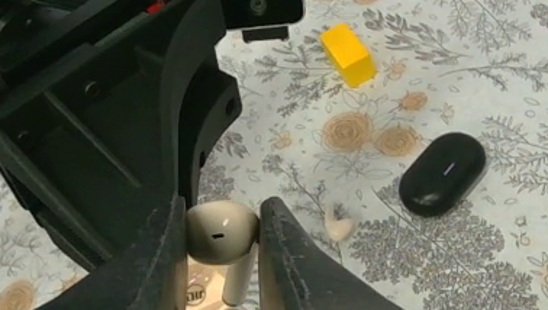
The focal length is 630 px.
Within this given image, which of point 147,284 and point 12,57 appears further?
point 12,57

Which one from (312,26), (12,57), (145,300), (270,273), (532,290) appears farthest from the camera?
(312,26)

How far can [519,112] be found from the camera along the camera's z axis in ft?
1.496

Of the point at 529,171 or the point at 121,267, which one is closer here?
the point at 121,267

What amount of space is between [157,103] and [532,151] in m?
0.305

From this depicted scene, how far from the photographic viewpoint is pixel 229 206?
0.471ft

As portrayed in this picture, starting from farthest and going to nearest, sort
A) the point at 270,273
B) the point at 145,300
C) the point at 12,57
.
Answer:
the point at 12,57
the point at 270,273
the point at 145,300

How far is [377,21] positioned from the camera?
0.558 metres

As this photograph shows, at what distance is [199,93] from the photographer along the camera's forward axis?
0.857 feet

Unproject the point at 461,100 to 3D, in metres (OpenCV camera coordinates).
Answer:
(0.139, -0.041, 0.478)

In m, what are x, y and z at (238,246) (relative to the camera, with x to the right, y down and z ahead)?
(-0.008, 0.020, 0.140)

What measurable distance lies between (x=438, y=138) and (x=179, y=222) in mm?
343

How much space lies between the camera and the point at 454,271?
402 millimetres

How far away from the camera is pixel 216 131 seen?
26.5 cm

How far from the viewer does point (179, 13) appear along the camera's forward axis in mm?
233

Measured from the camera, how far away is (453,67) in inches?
19.67

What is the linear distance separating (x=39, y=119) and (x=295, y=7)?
0.126 meters

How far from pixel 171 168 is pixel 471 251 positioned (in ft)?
0.872

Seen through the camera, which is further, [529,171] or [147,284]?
[529,171]

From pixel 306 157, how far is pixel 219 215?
355mm

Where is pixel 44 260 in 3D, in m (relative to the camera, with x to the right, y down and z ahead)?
(-0.195, 0.089, 0.520)

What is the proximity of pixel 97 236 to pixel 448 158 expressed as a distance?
0.964 ft

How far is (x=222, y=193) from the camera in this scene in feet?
1.637
